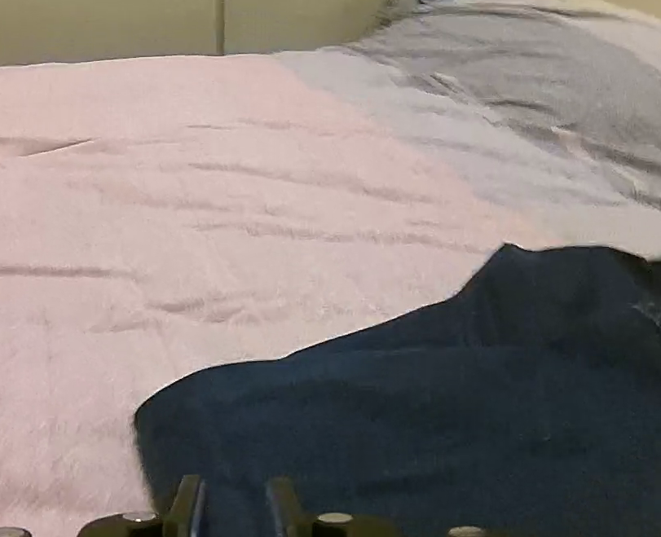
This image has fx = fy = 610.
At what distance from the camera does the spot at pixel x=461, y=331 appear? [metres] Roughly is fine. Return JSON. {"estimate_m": 0.32}
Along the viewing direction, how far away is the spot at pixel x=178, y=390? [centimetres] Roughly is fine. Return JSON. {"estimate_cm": 27}
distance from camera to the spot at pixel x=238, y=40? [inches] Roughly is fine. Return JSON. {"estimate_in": 78}
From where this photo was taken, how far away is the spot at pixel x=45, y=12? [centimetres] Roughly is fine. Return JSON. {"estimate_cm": 165}
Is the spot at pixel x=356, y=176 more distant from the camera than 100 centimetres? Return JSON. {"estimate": false}
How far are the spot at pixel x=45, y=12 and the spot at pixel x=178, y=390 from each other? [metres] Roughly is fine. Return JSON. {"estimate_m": 1.82}
